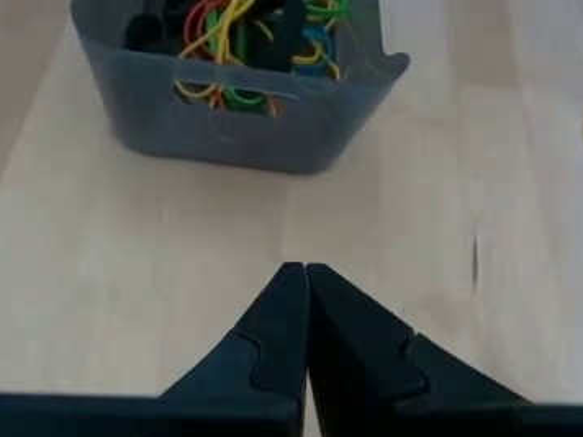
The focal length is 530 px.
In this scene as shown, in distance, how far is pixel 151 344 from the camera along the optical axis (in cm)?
22.4

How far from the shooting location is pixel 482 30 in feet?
1.18

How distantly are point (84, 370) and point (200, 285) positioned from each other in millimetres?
61

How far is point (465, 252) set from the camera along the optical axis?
27.8 centimetres

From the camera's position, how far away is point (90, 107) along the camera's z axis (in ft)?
0.89

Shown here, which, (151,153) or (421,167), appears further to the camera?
(421,167)

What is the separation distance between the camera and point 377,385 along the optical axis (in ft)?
0.21

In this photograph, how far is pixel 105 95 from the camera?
0.745 ft

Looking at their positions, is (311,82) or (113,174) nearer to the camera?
(311,82)

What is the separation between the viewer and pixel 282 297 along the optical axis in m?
0.09

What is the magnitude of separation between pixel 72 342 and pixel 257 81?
133 millimetres

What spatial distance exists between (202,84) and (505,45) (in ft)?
0.76

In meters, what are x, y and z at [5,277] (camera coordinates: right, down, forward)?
(-0.126, 0.026, 0.223)

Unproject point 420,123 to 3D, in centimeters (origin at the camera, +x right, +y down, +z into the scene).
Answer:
(7.3, -5.5, 31.1)

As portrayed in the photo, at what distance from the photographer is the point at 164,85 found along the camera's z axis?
0.21 m

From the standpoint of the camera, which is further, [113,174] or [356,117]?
[113,174]

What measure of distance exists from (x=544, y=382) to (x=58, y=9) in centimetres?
32.4

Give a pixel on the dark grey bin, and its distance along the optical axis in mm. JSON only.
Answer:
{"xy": [235, 35], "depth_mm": 288}
